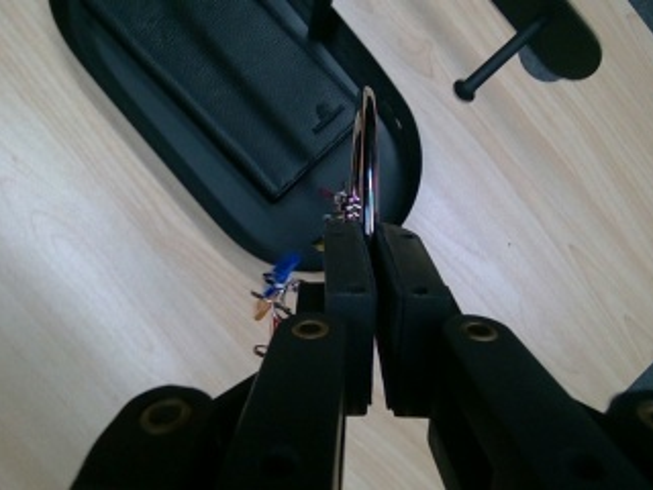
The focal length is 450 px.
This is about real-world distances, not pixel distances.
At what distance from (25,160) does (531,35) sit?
0.316m

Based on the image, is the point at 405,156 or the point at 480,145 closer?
the point at 405,156

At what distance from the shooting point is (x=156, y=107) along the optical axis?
0.309m

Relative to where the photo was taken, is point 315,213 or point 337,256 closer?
point 337,256

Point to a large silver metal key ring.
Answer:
(366, 154)

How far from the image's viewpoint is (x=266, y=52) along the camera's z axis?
0.321 m

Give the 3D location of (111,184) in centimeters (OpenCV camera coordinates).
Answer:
(-15.0, -4.2, 31.0)

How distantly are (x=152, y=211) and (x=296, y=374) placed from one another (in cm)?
27.9

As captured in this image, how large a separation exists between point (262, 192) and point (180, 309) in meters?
0.100

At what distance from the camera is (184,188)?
0.315 m

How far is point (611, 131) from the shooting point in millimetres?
356

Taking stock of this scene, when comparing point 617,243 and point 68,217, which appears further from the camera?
point 617,243

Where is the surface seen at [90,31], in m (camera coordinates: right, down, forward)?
(-0.160, -0.145, 0.300)

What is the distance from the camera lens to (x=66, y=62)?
307 mm

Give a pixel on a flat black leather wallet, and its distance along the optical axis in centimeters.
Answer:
[215,82], 31.7 centimeters

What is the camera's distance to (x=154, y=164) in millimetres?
313

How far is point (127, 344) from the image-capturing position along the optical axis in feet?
1.016

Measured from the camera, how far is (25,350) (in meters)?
0.302

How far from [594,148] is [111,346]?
15.68 inches
